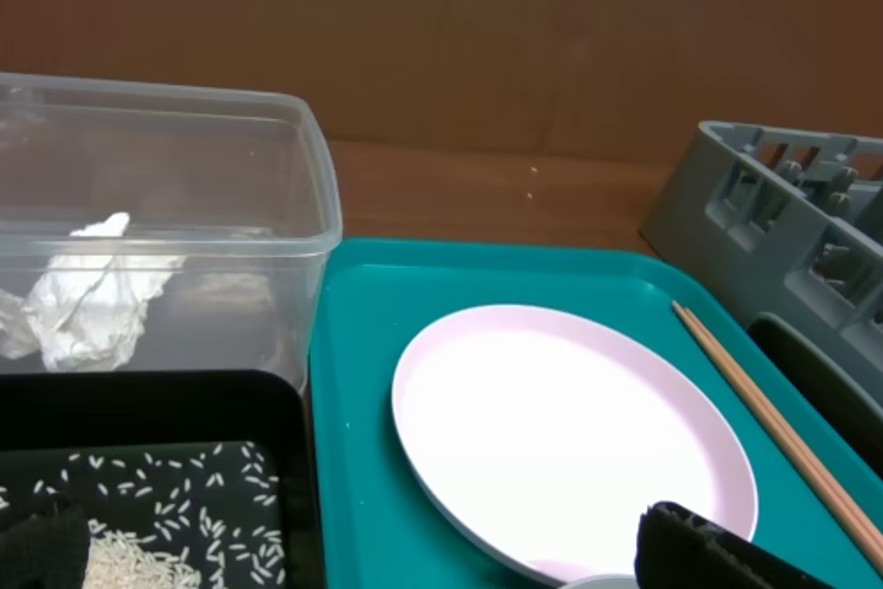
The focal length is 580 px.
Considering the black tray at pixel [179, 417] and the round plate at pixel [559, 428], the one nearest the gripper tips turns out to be the black tray.
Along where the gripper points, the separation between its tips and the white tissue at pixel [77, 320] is 0.16m.
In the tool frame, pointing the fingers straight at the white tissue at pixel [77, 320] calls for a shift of 0.13m to the left and 0.04m down.
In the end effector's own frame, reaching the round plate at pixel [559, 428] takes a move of 0.11m to the right, 0.12m down and 0.19m forward.
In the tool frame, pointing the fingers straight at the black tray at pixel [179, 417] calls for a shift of 0.09m to the left and 0.09m down.
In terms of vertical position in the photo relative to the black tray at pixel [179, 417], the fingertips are further down.
